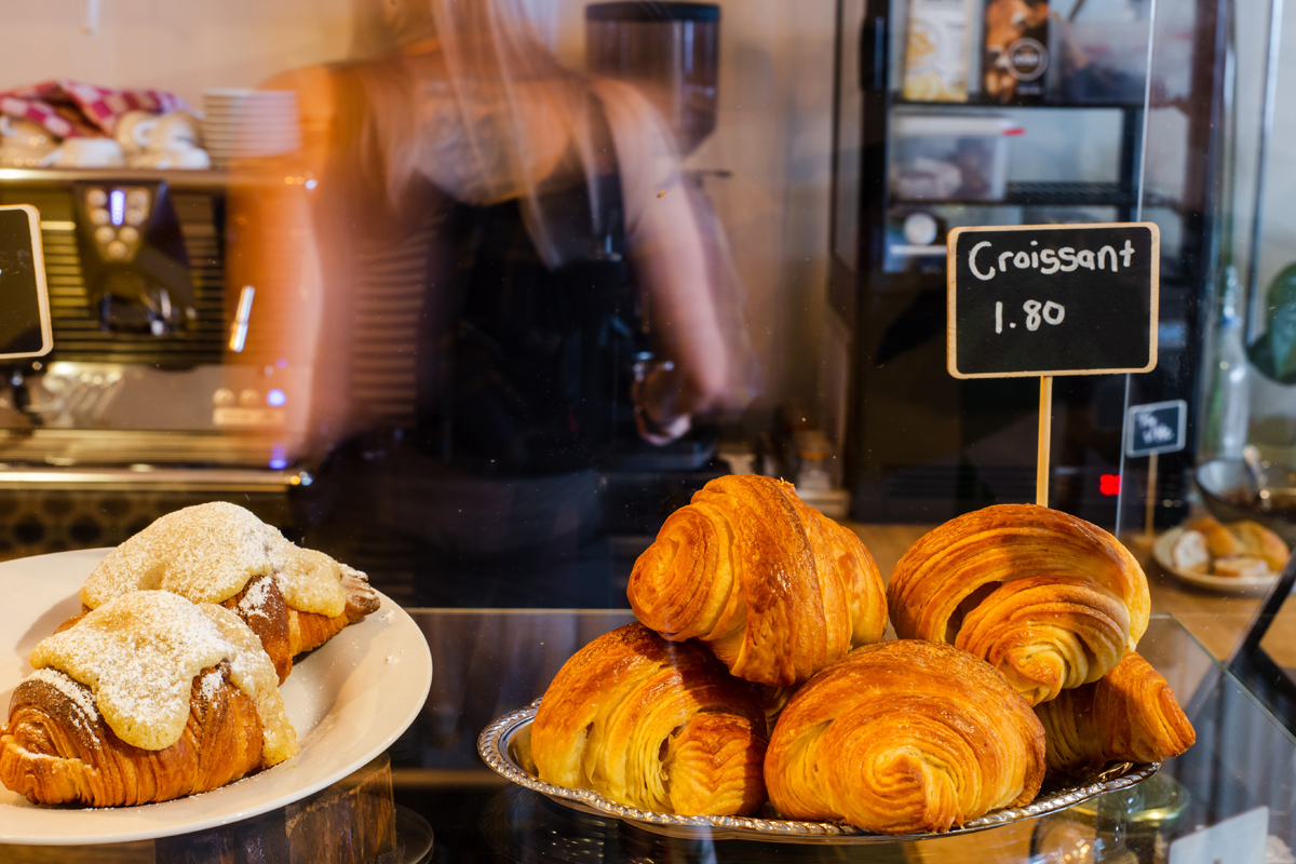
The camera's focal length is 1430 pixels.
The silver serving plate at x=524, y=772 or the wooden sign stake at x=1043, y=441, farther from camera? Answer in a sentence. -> The wooden sign stake is further.
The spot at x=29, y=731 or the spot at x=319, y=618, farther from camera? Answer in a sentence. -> The spot at x=319, y=618 is further.
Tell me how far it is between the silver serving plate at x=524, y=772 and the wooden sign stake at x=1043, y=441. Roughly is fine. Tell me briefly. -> Somewhere around 322 mm.
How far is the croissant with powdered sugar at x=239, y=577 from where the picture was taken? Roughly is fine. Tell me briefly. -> Looks like 702 mm.
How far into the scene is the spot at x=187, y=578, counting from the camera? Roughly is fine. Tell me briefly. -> Roughly 697 mm.
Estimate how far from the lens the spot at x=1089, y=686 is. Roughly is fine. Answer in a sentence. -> I'd say 666 mm.
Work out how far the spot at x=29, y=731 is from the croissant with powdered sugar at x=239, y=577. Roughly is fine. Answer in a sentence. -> I'd say 123 mm.
